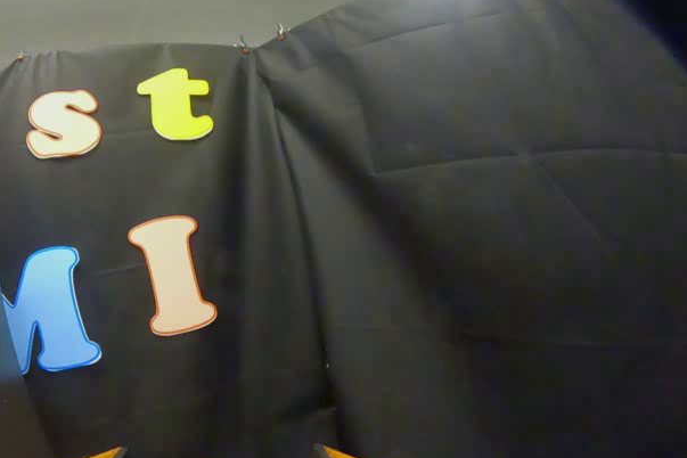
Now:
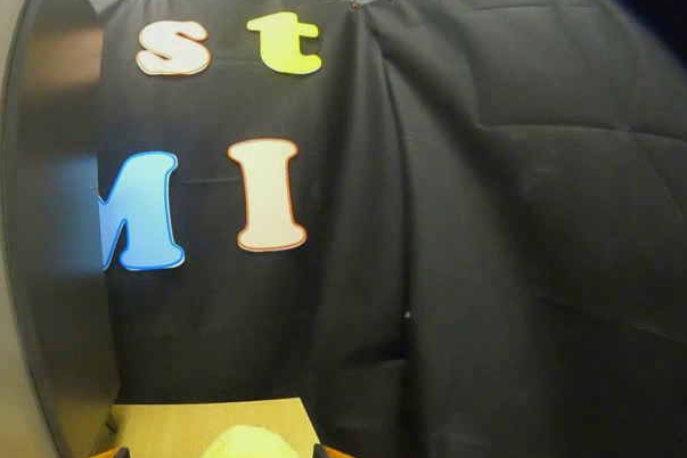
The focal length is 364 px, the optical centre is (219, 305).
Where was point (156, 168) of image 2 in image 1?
[58, 264]
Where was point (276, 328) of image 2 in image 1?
[203, 401]
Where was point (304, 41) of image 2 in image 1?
[195, 101]
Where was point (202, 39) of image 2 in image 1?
[91, 110]
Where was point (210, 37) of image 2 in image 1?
[99, 107]
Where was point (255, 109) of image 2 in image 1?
[151, 185]
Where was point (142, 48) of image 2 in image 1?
[32, 128]
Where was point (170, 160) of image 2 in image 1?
[71, 254]
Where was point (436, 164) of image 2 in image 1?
[335, 219]
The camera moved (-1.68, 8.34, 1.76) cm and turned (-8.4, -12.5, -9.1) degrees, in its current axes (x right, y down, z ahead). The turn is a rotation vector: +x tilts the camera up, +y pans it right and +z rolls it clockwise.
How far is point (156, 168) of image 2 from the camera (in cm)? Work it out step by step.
In image 1: (58, 264)
Lens distortion: too large to triangulate
Depth ~ 79.5 cm
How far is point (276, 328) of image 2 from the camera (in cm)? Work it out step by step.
In image 1: (203, 401)
Lens distortion: too large to triangulate
Depth ~ 91.9 cm
